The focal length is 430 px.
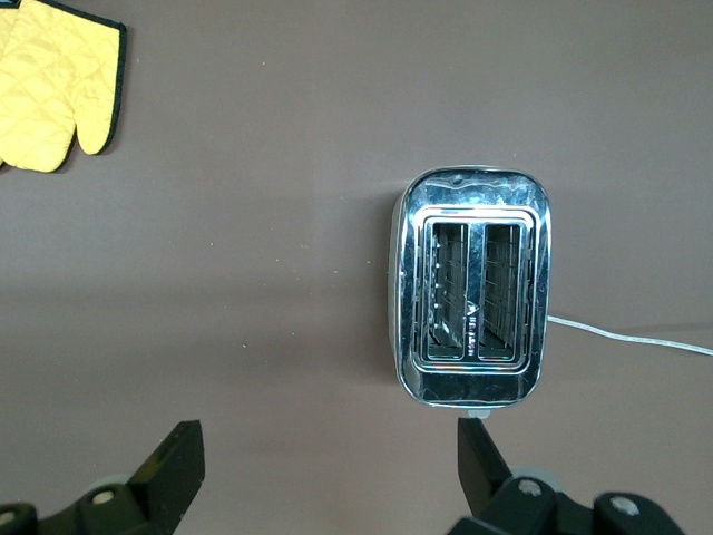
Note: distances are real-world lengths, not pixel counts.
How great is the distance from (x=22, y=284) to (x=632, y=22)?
0.933 meters

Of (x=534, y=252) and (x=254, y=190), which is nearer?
(x=534, y=252)

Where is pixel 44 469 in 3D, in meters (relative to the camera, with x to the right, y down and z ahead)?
(-0.479, 0.304, 0.649)

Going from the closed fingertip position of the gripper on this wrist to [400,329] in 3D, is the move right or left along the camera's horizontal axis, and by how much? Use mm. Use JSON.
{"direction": "right", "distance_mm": 53}

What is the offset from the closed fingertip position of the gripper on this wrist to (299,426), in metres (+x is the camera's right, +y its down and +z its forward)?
(-0.078, 0.173, 0.472)

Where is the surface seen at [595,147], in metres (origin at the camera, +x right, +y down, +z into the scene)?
(0.327, -0.169, 0.593)

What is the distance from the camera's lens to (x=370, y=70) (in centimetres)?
59.0

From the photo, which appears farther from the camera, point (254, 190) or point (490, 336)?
point (254, 190)

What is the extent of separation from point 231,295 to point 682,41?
712mm

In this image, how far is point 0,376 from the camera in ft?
2.091

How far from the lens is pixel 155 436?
641 mm

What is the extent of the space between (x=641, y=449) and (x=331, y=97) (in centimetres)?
67.8

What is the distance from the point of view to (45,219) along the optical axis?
2.020 ft

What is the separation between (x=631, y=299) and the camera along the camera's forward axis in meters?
0.610

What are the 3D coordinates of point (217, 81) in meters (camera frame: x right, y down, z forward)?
(-0.197, -0.260, 0.595)

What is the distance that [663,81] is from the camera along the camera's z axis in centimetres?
58.3

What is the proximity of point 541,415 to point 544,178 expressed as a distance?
1.118 feet

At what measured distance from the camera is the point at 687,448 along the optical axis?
626 millimetres

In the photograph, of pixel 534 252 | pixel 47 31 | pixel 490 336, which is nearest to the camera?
pixel 534 252

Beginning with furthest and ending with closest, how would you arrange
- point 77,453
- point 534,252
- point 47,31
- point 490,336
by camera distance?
point 77,453 → point 47,31 → point 490,336 → point 534,252

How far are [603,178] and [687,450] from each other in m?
0.418

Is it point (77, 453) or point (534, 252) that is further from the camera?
point (77, 453)

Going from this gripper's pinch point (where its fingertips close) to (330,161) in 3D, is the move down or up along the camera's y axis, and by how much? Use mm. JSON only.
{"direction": "up", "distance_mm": 211}

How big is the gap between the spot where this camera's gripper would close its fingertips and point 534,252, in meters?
0.335

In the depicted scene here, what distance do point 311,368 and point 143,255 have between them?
29.2cm

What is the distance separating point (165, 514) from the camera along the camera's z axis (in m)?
0.121

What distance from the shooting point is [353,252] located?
0.612 metres
